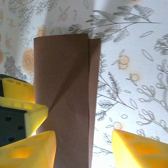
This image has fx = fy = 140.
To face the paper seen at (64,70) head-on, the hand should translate 23mm to the left and 14mm up.
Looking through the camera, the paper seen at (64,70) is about 174mm away.
